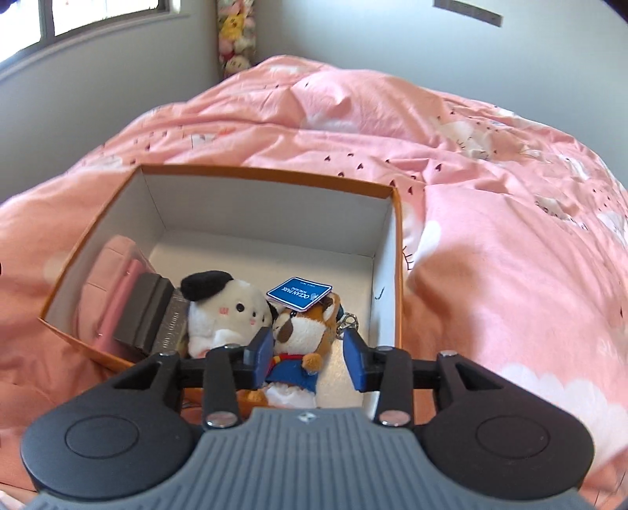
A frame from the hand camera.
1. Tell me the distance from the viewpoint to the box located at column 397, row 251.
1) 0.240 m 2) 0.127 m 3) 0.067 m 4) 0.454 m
1
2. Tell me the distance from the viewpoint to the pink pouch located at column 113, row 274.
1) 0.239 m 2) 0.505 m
1
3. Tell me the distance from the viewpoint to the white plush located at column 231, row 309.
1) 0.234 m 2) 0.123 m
1
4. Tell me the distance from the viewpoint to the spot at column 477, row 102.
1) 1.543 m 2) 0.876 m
2
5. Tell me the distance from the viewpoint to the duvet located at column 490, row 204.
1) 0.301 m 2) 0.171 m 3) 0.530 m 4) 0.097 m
1
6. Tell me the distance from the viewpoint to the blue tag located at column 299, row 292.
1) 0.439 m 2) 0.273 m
2
